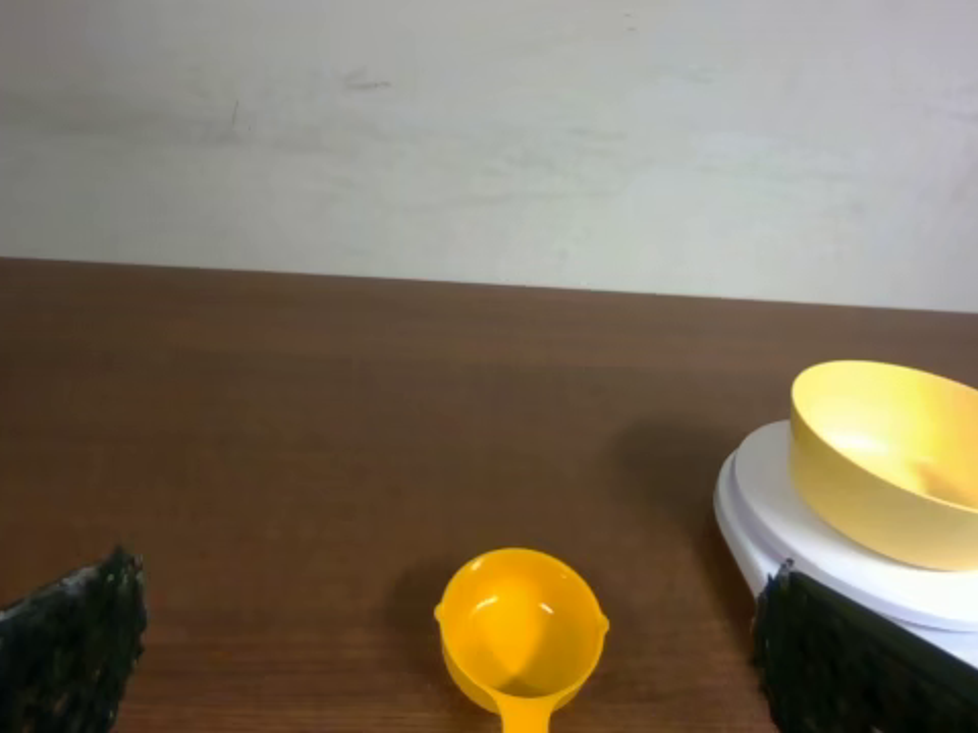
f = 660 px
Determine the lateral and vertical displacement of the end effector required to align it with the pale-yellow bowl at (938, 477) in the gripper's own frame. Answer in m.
Shift 0.245m to the right and 0.126m down.
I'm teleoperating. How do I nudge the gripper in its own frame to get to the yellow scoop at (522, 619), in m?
Go 0.027m to the right, 0.149m down and 0.135m forward.
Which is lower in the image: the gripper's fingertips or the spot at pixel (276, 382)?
The gripper's fingertips are lower in the image.
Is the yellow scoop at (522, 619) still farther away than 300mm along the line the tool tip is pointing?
no
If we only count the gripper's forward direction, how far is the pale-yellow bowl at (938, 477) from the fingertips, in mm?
Around 207mm to go.
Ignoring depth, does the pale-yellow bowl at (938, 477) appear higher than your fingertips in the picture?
Yes.
